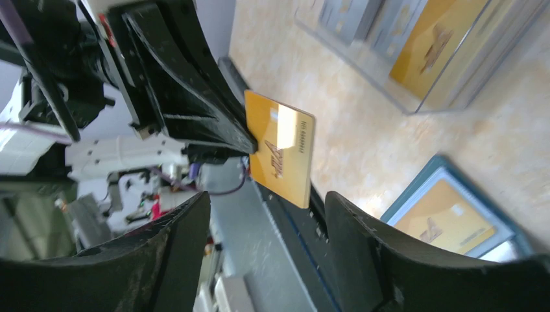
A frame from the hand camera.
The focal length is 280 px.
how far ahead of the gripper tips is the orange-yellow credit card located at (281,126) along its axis Around 0.052 m forward.
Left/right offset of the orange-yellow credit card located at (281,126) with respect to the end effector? Just about 0.008 m to the right.
